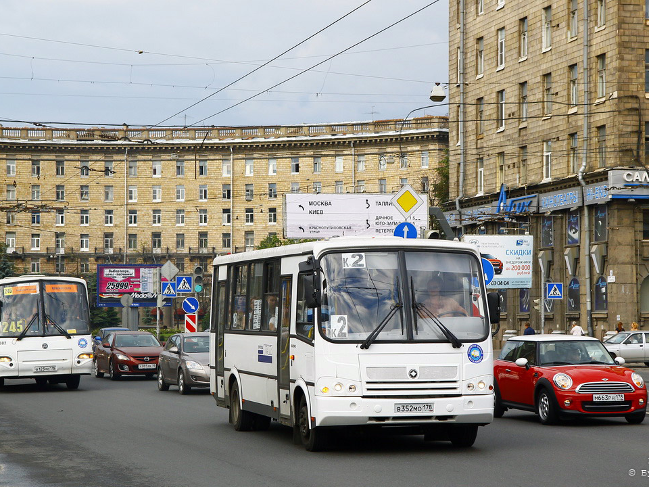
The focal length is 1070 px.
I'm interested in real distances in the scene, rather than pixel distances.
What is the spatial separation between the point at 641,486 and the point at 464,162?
48934 millimetres

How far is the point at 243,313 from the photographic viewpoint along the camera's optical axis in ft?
51.8

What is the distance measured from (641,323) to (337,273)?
1373 inches

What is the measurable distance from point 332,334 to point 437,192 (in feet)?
203

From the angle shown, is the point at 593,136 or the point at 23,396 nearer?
the point at 23,396

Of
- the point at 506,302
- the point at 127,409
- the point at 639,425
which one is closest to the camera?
the point at 639,425

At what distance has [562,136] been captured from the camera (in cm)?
4835

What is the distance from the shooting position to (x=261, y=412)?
14.8 meters

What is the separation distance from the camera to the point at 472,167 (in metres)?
57.4

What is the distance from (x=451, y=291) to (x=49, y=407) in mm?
11362

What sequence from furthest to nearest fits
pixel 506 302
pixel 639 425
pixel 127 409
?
pixel 506 302 → pixel 127 409 → pixel 639 425

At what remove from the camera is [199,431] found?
16.0 metres

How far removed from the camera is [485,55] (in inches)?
2190

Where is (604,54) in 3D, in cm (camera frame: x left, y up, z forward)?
(-1195, 808, 4550)

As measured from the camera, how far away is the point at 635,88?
44.5 meters

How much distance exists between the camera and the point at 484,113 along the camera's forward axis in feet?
183

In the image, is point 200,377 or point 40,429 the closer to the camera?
point 40,429

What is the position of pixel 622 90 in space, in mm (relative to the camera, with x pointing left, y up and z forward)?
(-12433, 6378, 44336)

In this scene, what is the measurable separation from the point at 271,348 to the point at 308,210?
33236 millimetres

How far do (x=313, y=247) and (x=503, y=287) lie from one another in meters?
32.8

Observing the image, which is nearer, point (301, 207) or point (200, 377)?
point (200, 377)

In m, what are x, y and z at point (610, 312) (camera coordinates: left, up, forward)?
(-11.95, -2.90, 44.53)

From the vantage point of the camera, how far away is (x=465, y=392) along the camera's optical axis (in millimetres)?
12518
